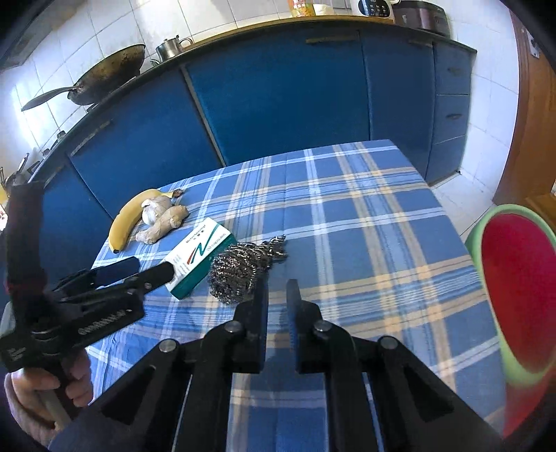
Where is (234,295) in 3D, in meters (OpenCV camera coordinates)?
(-0.033, 0.051, 0.160)

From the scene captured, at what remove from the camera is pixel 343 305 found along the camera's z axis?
0.155 m

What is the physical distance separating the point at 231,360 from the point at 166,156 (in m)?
0.525

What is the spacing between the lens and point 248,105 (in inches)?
17.57

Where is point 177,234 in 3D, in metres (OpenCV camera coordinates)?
(-0.135, 0.007, 0.270)

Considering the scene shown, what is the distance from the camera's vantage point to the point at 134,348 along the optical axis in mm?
164

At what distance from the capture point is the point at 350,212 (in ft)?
0.712

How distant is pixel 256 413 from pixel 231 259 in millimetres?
126

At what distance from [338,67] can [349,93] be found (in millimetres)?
84

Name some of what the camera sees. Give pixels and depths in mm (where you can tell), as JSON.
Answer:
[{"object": "scrubber", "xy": [240, 271], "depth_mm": 166}, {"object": "box", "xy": [199, 253], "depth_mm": 208}, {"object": "red-and-green stool", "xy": [517, 295]}]

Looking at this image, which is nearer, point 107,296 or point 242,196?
point 107,296

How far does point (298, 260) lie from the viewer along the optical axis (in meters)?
0.195

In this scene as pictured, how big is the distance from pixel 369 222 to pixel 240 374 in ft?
0.600

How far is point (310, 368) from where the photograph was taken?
0.208ft

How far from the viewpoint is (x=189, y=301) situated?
0.634 ft

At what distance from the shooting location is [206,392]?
45 mm

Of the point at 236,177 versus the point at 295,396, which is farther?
the point at 236,177
